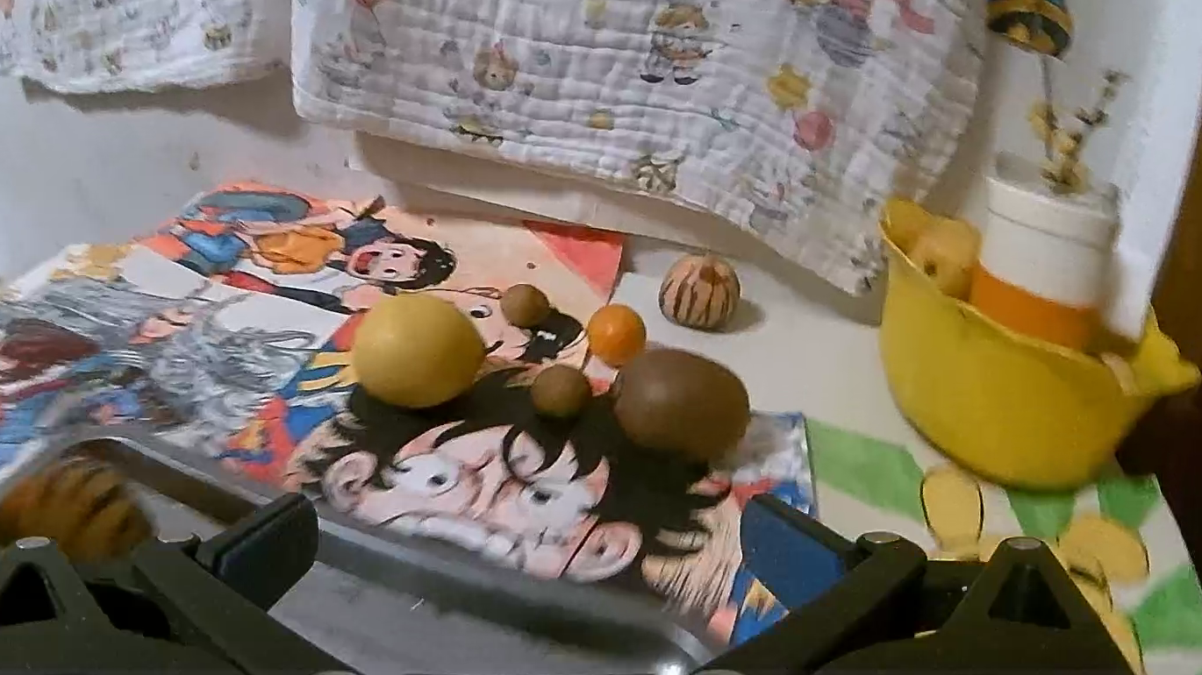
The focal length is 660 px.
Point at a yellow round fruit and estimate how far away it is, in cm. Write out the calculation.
Position in the image: (418, 351)
Endpoints: (360, 326), (476, 379)
Size in the image = √((476 - 360)² + (379 - 326)²) = 128 px
Real size ≈ 6.1 cm
Distance = focal length × real size / size in the image = 660 × 6.1 / 128 = 31.5 cm
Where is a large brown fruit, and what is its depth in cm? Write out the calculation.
Position in the image: (682, 406)
Endpoints: (615, 382), (747, 425)
Size in the image = √((747 - 615)² + (425 - 382)²) = 139 px
Real size ≈ 6.4 cm
Distance = focal length × real size / size in the image = 660 × 6.4 / 139 = 30.4 cm
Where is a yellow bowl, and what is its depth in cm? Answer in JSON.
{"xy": [996, 403], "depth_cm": 25.9}
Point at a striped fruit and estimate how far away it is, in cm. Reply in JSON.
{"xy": [82, 500], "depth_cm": 17.5}
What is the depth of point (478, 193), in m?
0.471
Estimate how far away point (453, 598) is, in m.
0.217
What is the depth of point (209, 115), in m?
0.532
